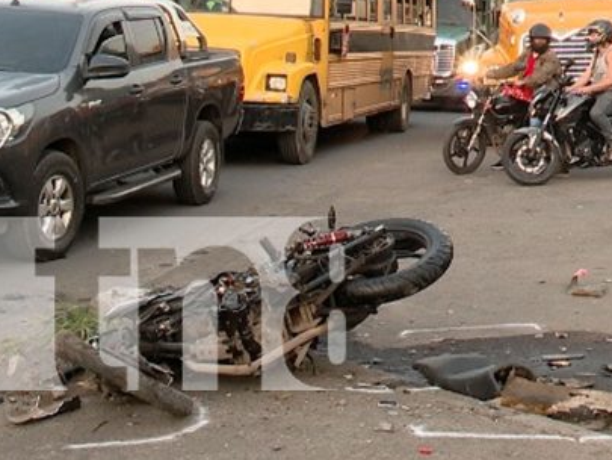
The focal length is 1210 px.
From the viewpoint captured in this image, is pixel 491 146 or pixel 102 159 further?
pixel 491 146

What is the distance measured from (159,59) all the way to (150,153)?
905mm

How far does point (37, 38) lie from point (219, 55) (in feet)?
9.59

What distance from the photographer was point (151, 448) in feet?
15.3

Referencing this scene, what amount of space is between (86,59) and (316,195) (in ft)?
12.1

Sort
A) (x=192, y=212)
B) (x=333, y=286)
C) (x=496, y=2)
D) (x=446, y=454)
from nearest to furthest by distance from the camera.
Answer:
(x=446, y=454) < (x=333, y=286) < (x=192, y=212) < (x=496, y=2)

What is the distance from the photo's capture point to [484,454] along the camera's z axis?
4.49 meters

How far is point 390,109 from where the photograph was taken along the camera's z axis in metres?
19.8

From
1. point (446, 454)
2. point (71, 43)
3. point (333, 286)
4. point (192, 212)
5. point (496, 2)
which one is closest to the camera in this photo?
point (446, 454)

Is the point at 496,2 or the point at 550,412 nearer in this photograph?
the point at 550,412

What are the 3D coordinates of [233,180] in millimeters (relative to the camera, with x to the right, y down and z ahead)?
(-809, -549, 13556)

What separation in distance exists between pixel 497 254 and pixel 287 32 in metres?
6.36

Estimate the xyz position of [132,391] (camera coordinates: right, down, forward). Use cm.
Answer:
(-71, 65, 500)

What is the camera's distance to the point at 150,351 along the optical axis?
534 centimetres

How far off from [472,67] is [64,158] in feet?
29.0

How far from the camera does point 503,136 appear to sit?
45.7 feet

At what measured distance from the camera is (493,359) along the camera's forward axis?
617cm

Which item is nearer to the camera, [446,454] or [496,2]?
[446,454]

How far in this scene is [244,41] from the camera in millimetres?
14312

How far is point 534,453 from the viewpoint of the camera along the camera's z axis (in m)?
4.52

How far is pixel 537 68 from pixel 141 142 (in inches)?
209

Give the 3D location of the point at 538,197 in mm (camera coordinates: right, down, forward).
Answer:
(2323, -323, 12033)

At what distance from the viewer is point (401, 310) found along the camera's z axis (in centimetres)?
719
